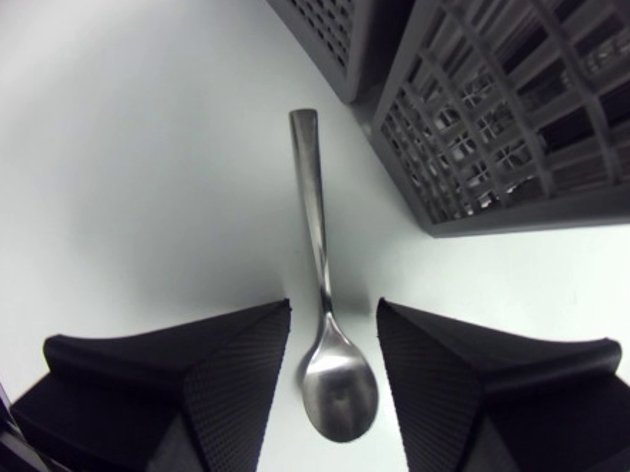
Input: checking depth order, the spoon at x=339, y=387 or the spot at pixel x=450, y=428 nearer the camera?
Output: spot at pixel x=450, y=428
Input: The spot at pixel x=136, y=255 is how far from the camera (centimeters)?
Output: 12
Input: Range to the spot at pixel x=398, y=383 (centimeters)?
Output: 9
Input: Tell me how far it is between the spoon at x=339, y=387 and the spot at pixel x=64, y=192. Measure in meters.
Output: 0.16
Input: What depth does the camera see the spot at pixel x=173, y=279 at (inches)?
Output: 5
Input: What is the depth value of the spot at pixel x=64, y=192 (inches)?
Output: 5
